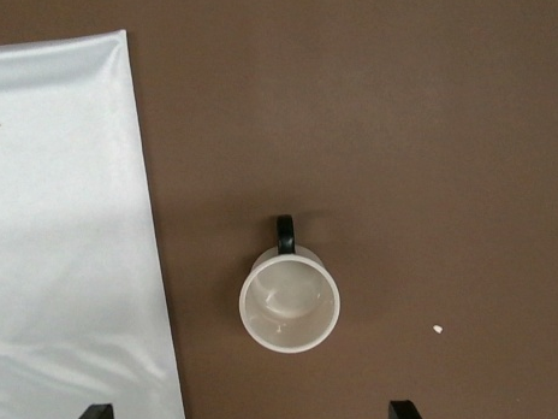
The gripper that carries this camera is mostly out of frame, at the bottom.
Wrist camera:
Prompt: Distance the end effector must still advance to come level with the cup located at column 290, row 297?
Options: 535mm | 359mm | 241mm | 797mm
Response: 359mm

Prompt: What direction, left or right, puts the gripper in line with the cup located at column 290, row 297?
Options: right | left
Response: right

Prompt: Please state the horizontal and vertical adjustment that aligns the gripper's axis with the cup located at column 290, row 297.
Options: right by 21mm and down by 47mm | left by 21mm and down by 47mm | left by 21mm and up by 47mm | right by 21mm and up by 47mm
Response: right by 21mm and down by 47mm

